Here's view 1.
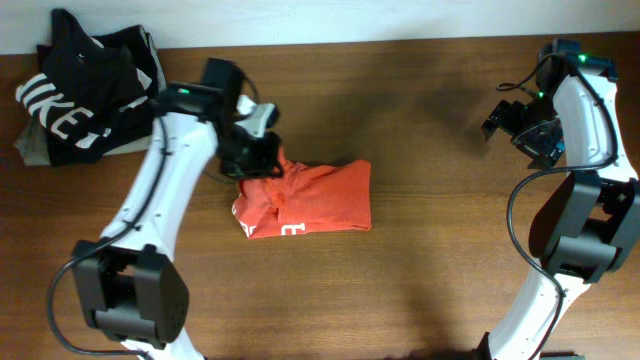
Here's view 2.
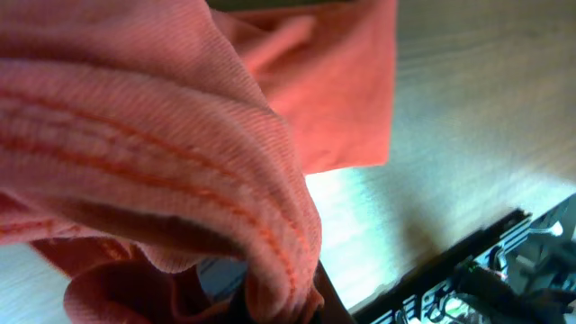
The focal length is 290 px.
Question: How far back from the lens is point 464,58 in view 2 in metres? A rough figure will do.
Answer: 0.34 m.

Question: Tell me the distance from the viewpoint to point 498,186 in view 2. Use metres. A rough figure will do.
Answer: 0.48 m.

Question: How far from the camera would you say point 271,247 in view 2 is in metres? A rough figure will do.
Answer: 0.07 m.

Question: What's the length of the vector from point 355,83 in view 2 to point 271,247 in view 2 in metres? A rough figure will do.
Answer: 0.24 m.

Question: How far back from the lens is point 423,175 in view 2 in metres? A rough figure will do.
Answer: 0.38 m.

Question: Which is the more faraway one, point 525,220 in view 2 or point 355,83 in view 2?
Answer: Point 525,220 in view 2.

